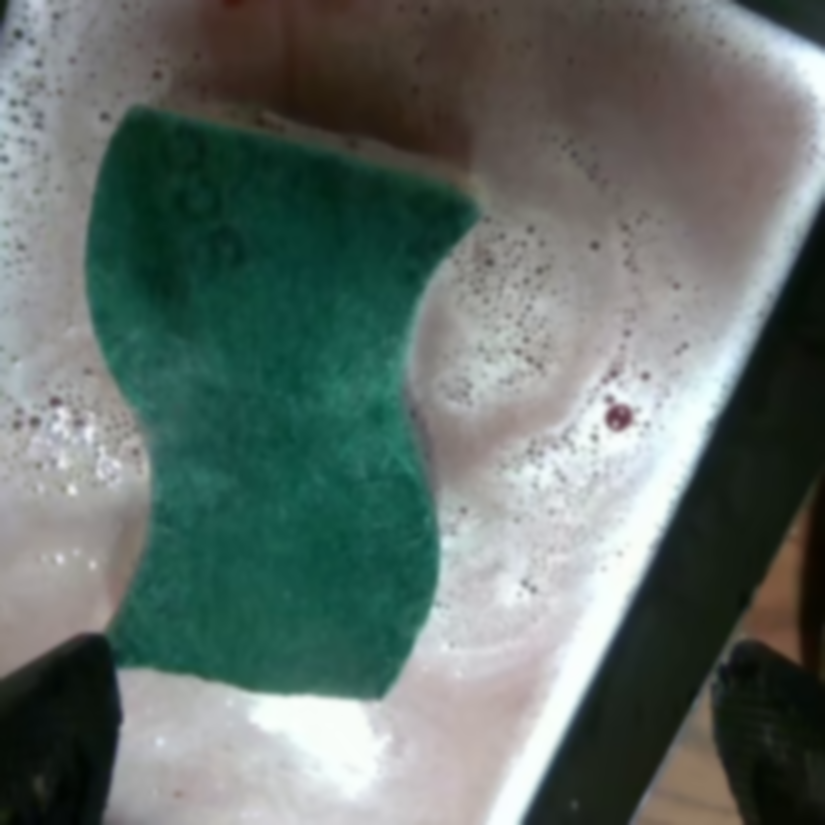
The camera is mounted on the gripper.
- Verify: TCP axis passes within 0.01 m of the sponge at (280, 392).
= No
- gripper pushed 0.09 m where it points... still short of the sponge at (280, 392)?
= No
